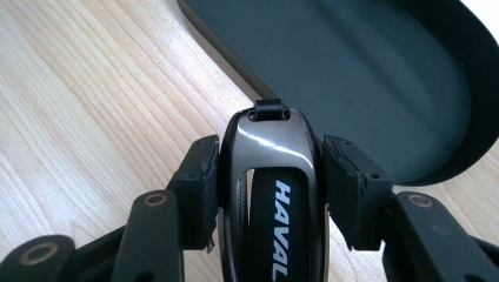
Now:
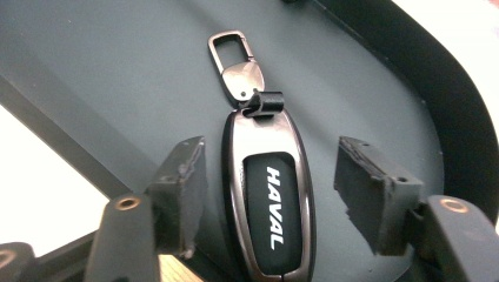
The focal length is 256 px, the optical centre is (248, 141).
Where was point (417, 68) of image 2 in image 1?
[459, 39]
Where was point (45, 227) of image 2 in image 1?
[212, 109]
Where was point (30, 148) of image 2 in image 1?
[205, 65]
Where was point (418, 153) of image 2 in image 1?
[452, 99]
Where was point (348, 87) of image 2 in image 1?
[406, 50]
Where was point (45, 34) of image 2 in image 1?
[215, 0]
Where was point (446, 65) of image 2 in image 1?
[481, 35]
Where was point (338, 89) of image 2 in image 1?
[398, 51]
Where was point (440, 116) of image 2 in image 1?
[473, 74]
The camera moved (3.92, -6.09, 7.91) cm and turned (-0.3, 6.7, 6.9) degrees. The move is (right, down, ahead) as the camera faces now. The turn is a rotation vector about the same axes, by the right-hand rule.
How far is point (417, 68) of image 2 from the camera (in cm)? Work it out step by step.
In image 1: (459, 39)
Lens distortion: small
With the camera's turn undone = (459, 39) rotated by (0.3, -6.7, -6.9) degrees = (401, 25)
Shift in y = 25 − 68 = -43 px
Pixels from centre = 25 − 141 = -116 px
Depth = (focal length × move down − pixels from centre × move ahead) / shift = (256 × (-6.09) − (-116) × 7.91) / (-43) = (-1559.04 − (-917.56)) / (-43) = -641.48 / (-43) = 14.9 cm
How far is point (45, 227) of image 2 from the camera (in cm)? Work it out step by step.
In image 1: (212, 109)
Lens distortion: small
With the camera's turn undone = (212, 109) rotated by (0.3, -6.7, -6.9) degrees = (177, 113)
Shift in x = 177 − 45 = 132 px
Pixels from centre = 177 − 248 = -71 px
Depth = (focal length × move right − pixels from centre × move ahead) / shift = (256 × 3.92 − (-71) × 7.91) / 132 = (1003.52 − (-561.61)) / 132 = 1565.13 / 132 = 11.9 cm
